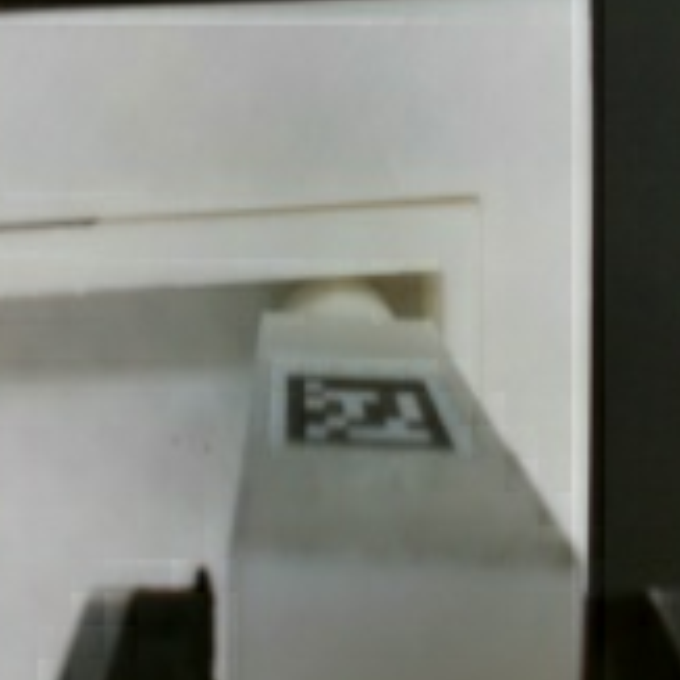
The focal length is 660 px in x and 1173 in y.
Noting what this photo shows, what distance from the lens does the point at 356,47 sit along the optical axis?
0.380ft

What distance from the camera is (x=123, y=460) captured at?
5.85 inches

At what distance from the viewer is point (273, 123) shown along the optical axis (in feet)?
0.383

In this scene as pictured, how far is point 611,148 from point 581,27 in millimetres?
36

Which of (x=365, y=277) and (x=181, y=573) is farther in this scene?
(x=181, y=573)

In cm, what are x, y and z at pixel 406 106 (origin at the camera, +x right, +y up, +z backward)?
(1.2, 2.4, -11.8)

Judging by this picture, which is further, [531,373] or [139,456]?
[139,456]

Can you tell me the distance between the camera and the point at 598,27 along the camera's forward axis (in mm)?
146

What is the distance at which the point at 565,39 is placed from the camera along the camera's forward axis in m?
0.118

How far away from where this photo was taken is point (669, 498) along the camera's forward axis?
160mm

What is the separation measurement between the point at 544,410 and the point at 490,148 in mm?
30

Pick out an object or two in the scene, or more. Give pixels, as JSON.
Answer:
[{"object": "leg", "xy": [381, 494]}]

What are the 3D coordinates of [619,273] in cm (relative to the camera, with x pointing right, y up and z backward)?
(6.5, 0.9, -15.3)

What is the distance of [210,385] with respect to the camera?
148 mm

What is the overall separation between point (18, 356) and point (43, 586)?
30 millimetres

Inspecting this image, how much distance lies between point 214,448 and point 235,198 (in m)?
0.043

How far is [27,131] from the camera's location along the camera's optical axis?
11.5 cm
